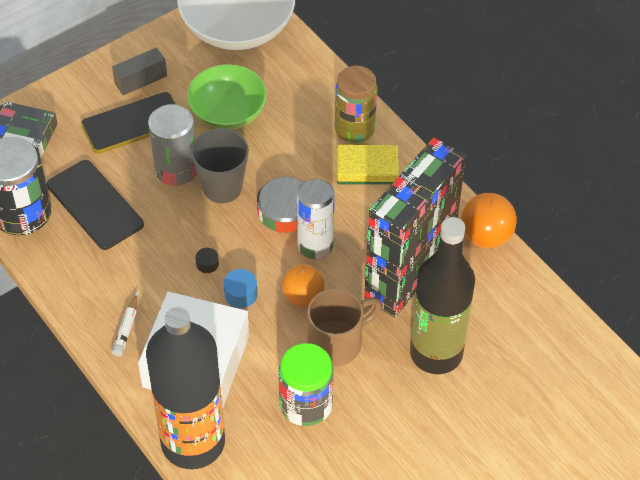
the cap at (x=207, y=260) camera depth ... 2.22 meters
the marker at (x=125, y=327) camera distance ... 2.16 meters
the can at (x=315, y=218) z distance from camera ... 2.16 meters
measured depth of the jar at (x=355, y=104) ... 2.29 meters
the spot at pixel (x=231, y=144) camera distance ... 2.29 meters
